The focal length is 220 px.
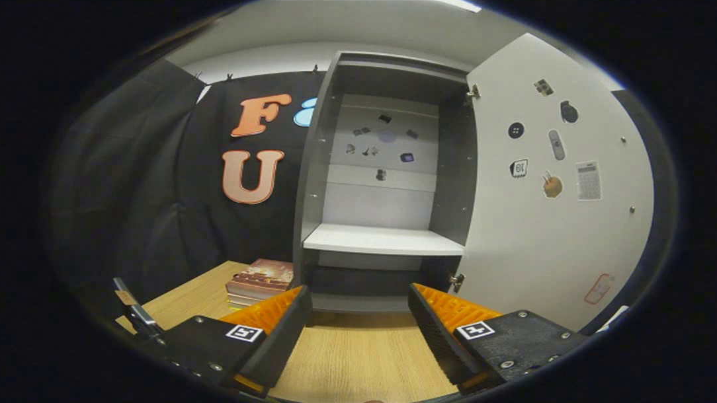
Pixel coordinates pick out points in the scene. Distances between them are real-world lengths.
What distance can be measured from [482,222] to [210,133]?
1246 mm

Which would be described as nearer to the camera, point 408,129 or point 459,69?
point 459,69

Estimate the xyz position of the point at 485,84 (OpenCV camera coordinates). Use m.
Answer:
(0.309, -0.325, 0.368)

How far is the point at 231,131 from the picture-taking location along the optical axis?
882 mm

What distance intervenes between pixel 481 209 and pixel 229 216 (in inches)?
39.67

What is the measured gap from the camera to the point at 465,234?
0.48 metres

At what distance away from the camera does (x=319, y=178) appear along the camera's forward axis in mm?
561

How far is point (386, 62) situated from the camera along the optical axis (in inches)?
18.42

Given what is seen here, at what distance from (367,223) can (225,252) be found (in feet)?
2.42

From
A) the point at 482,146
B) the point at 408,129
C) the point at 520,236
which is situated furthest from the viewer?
the point at 408,129

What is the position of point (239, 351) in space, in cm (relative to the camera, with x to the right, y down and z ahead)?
(-4.4, 6.2, 4.9)

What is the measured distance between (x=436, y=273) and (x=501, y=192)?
400 millimetres

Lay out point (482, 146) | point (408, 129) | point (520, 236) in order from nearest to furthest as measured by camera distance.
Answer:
1. point (520, 236)
2. point (482, 146)
3. point (408, 129)

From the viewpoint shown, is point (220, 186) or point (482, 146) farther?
point (220, 186)

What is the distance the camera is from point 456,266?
1.606 ft

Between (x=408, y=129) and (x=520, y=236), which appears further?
(x=408, y=129)

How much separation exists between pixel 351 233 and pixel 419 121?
0.55 metres

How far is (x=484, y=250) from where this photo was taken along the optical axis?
0.37 m

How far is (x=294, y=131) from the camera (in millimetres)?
902

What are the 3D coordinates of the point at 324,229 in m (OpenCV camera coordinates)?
(-0.100, 0.094, 0.608)

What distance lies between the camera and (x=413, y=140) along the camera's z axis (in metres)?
0.74

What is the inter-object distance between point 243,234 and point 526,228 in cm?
103.7

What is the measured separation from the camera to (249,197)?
2.910 feet
